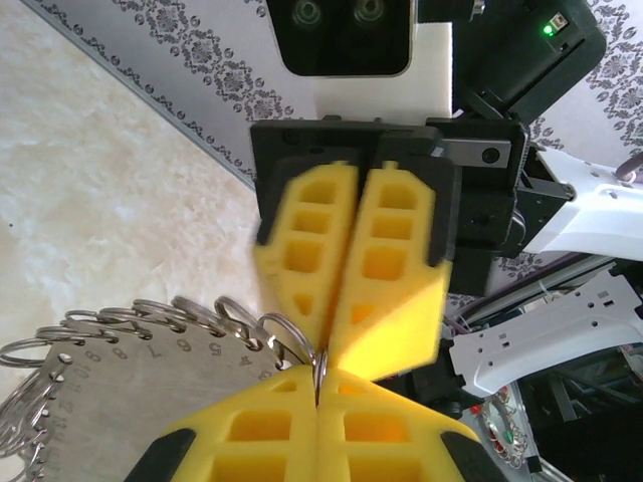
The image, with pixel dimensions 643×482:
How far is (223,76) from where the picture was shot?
1.965 ft

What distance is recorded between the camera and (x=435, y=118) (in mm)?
152

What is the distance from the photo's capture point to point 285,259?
0.360 ft

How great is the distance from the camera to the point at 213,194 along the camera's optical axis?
546 mm

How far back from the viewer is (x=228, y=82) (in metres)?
0.60

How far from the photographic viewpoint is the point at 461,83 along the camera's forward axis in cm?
18.6

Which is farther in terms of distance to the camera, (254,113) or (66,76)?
(254,113)

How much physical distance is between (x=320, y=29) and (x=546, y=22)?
10.9 cm

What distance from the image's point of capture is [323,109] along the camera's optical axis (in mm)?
164

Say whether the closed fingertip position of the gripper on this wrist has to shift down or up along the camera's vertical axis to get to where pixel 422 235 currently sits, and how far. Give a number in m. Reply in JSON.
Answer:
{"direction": "up", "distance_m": 0.037}

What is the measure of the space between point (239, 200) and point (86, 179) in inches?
8.37

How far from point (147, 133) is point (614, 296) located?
565 millimetres

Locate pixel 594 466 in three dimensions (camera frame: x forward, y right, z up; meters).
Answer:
(2.268, 1.621, -1.289)

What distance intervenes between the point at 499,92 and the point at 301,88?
456 mm

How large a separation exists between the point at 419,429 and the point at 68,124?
0.50 metres

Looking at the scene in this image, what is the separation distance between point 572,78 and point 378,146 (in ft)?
0.40

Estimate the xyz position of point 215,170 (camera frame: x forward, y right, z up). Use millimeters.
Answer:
(577, -145, 108)

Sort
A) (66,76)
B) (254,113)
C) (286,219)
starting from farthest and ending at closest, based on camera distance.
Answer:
(254,113) > (66,76) > (286,219)

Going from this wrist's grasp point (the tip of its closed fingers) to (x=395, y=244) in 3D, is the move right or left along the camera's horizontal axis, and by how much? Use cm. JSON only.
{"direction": "right", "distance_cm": 2.1}

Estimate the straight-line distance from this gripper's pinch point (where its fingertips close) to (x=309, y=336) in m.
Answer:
0.01

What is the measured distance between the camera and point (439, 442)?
0.06m

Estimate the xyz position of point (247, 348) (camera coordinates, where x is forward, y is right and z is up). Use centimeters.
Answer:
(11.7, -2.0, -3.1)

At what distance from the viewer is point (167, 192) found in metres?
0.49

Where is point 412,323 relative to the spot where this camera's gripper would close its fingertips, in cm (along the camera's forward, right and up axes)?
(0.6, 2.4, 1.4)

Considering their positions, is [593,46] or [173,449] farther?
[593,46]

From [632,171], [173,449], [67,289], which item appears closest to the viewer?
[173,449]

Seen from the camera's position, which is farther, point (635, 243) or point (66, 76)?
point (66, 76)
